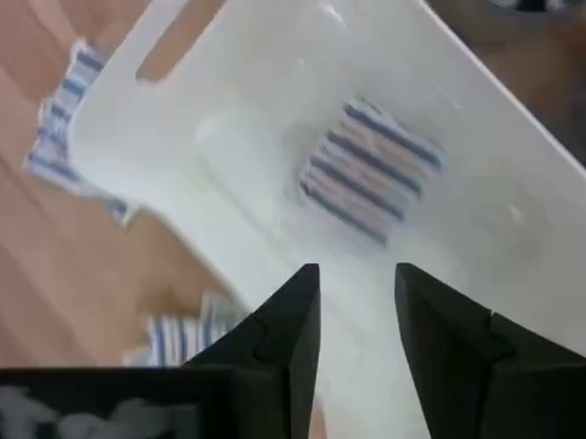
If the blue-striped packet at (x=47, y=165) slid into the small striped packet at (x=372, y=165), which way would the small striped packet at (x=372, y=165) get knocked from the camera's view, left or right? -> right
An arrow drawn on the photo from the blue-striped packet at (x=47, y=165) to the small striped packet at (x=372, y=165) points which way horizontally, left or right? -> right
